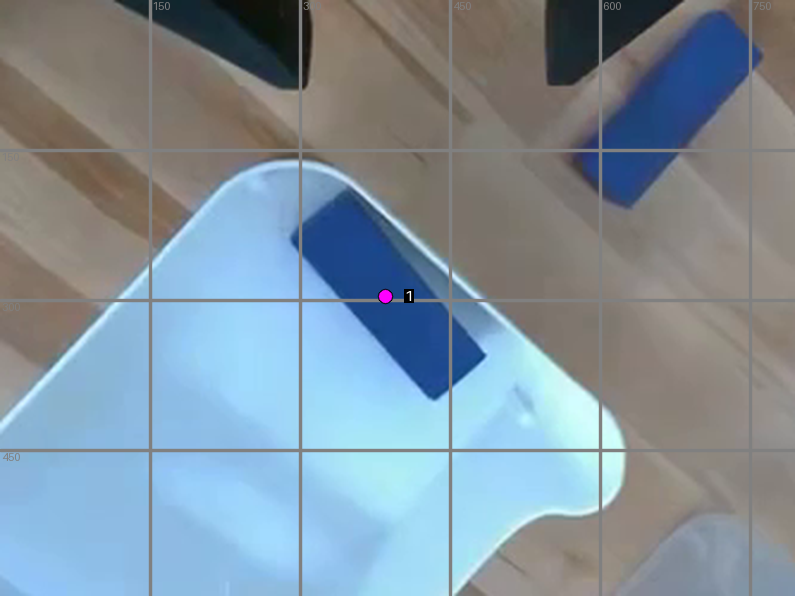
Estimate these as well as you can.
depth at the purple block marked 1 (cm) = 26
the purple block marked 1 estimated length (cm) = 8
